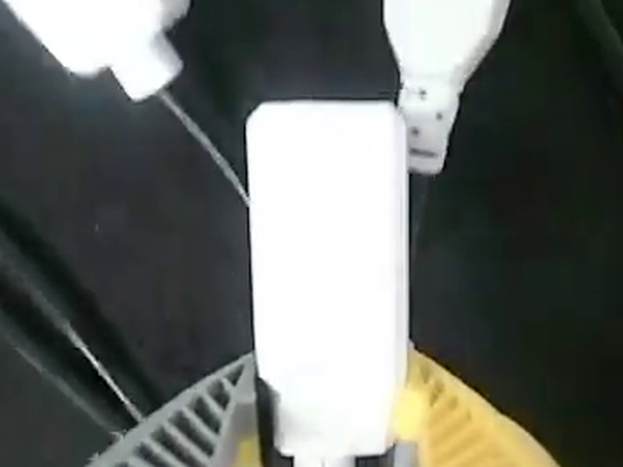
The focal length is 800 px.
Q1. Using depth, how far is the held socket @ (329,255) from point (13,311)?
A. 10.8 cm B. 15.2 cm C. 7.6 cm D. 21.5 cm
A1. C

Q2. Is point (53,399) or is the held socket @ (329,255) the farther one from the camera?
A. the held socket @ (329,255) B. point (53,399)
A2. B

Q3. please estimate depth for point (479,348)
A. 30.7 cm B. 15.5 cm C. 7.8 cm
A3. B

Q4. In terms of distance from the camera, does point (13,311) exceed point (227,9)?
A. Yes B. No
A4. A

Q5. Compute the depth of point (615,366) in camera coordinates.
A. 15.5 cm B. 54.0 cm C. 100.7 cm D. 28.9 cm
A5. A

Q6. What depth does the camera see point (564,51) at?
A. 4.8 cm B. 9.6 cm C. 13.5 cm D. 6.8 cm
A6. C

Q7. Please estimate how far point (564,51) lies from point (615,366).
A. 6.2 cm B. 9.3 cm
A7. A

